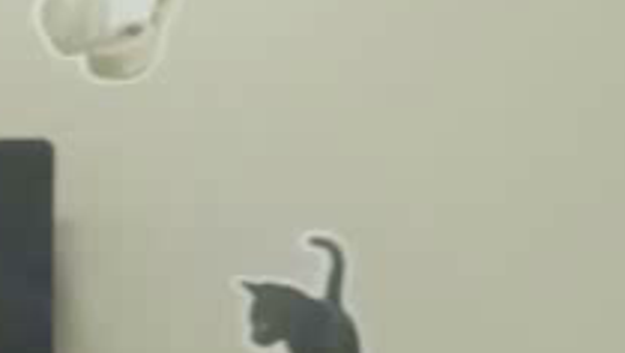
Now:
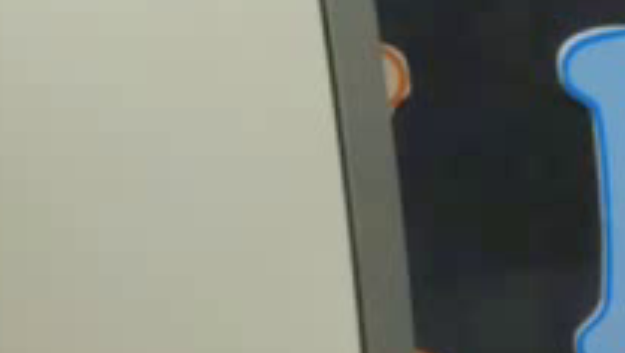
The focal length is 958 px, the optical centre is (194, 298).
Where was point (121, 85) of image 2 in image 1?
[545, 198]
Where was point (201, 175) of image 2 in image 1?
[609, 300]
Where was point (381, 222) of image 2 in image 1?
out of view
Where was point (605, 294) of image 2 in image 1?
out of view
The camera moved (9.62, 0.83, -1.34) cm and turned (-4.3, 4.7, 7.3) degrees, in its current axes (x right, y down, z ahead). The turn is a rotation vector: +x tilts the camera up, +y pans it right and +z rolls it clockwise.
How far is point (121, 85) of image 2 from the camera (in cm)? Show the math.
Same point in image 1: (545, 198)
Lens distortion: too large to triangulate
Estimated depth ≈ 28.2 cm
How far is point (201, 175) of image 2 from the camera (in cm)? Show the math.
Same point in image 1: (609, 300)
Lens distortion: too large to triangulate
Estimated depth ≈ 28.7 cm
